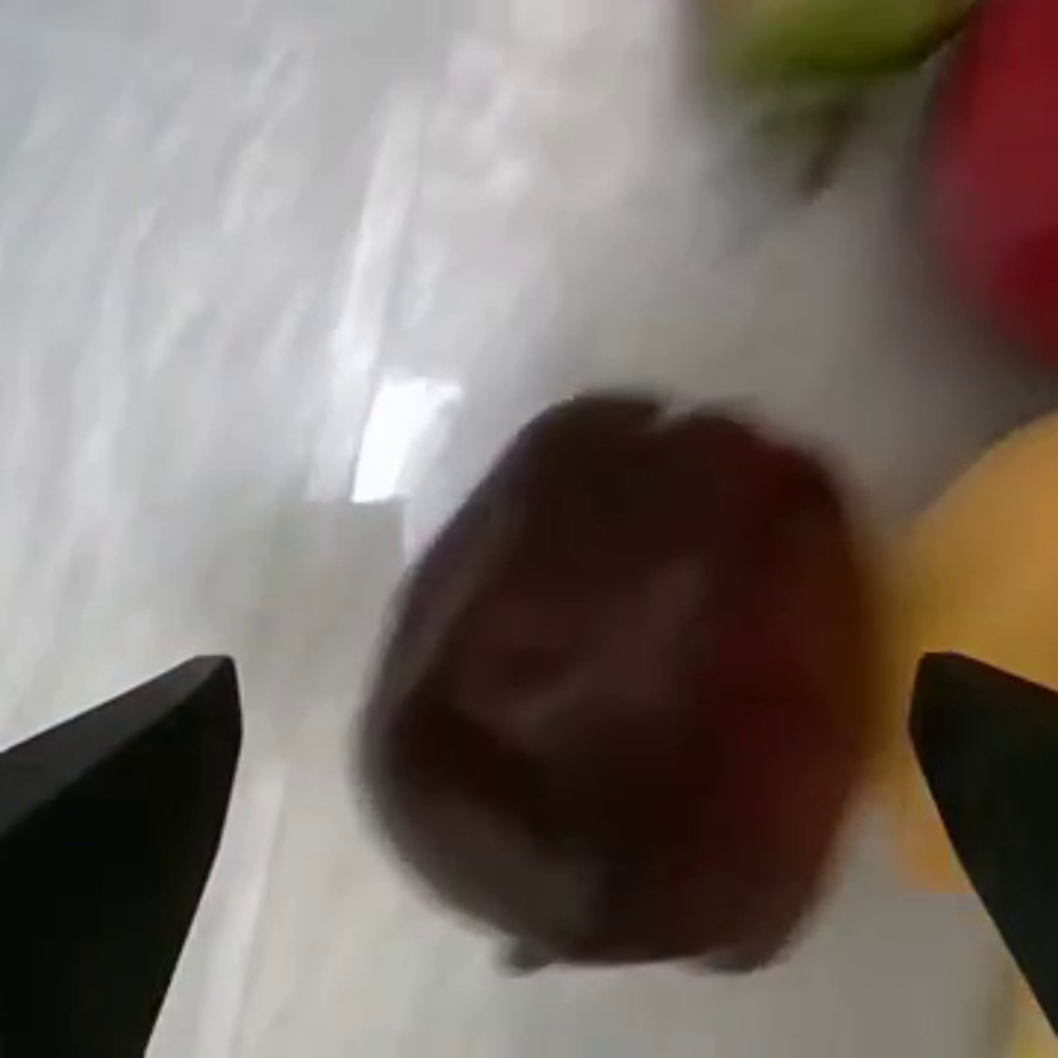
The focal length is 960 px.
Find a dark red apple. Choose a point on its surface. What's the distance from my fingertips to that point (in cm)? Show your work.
Where the fingertips would meet: pixel (576, 705), depth: about 11.0 cm
Dark red apple: pixel (618, 718), depth: about 10.3 cm
Forward = object depth - fingertip depth = 10.3 - 11.0 = -0.7 cm
Right of the fingertips: about 0.4 cm
Down from the fingertips: about 0.0 cm
Straight-line distance = sqrt(forward^2 + right^2 + down^2) = sqrt((-0.7)^2 + 0.4^2 + 0.0^2) = 0.8 cm
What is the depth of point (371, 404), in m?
0.16
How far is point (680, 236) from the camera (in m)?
0.15
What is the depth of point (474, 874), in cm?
10.7
